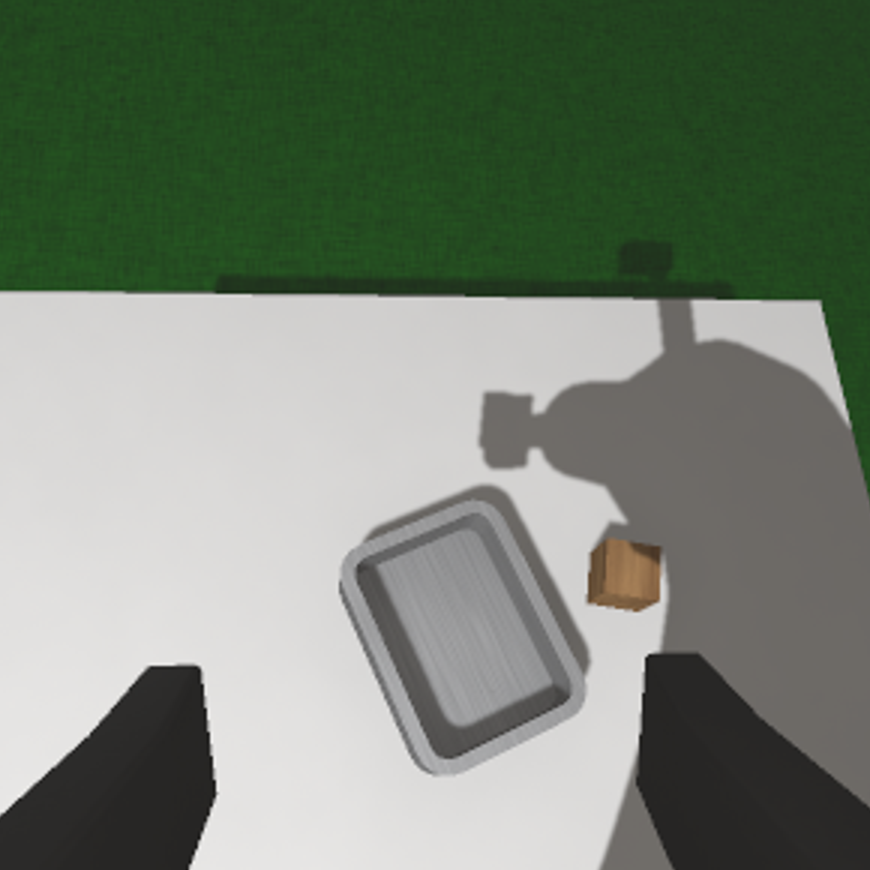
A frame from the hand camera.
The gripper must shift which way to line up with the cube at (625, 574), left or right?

Right.

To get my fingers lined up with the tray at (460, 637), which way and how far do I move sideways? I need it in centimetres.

2.1 cm right.

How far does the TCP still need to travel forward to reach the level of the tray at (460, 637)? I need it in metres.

0.244 m.

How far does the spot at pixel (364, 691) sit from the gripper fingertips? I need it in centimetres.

26.3 cm.

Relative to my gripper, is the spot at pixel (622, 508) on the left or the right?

Right.

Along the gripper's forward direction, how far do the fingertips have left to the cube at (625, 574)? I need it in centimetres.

24.8 cm.

